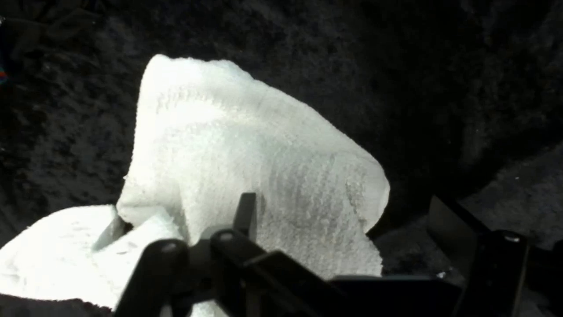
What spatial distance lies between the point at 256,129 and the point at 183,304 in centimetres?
8.9

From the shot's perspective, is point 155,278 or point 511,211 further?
point 511,211

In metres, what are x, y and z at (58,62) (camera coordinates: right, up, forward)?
(-0.134, 0.058, 0.192)

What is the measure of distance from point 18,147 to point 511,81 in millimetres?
298

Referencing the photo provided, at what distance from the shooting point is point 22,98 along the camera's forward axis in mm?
201

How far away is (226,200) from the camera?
0.158 metres

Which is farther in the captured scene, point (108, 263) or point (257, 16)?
point (257, 16)

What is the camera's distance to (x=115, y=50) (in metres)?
0.187

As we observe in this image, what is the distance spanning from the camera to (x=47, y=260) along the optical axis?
21.9 cm

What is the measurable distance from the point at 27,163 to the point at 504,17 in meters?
0.295

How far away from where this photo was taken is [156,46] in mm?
184

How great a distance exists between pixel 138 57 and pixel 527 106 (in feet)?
0.713

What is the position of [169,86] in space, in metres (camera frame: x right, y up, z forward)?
(-0.059, 0.038, 0.168)

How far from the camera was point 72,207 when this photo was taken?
220 mm

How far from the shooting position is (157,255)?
0.103 m

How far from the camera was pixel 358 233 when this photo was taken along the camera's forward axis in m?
0.155

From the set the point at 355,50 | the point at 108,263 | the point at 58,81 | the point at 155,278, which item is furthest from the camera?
the point at 58,81
